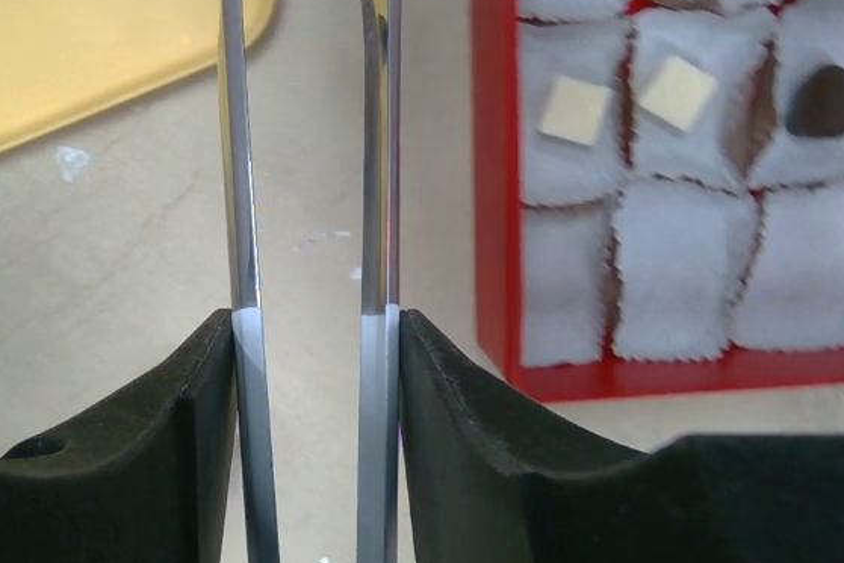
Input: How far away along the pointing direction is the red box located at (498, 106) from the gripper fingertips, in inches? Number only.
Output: 5.3
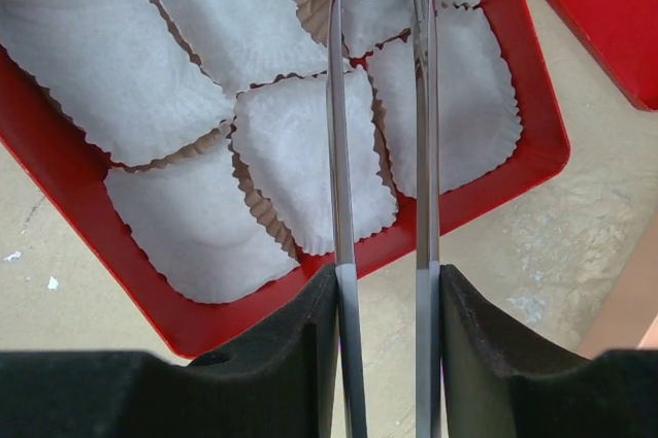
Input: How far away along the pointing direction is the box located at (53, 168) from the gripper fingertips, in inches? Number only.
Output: 1.6
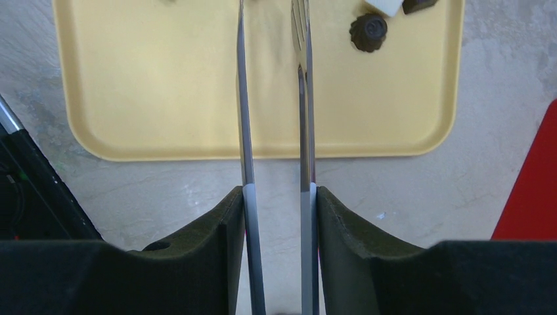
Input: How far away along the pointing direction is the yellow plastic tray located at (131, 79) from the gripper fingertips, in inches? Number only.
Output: 4.3
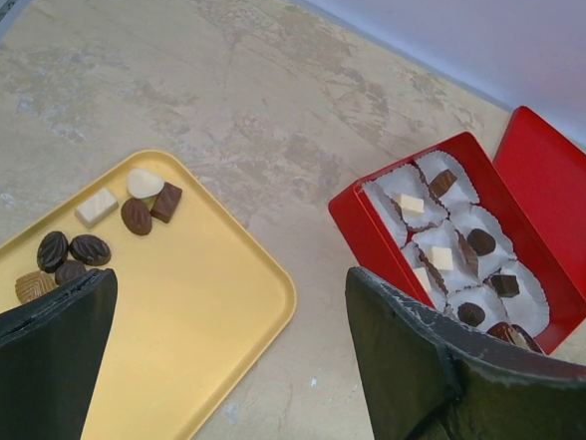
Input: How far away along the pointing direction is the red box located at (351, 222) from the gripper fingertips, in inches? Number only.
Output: 8.4
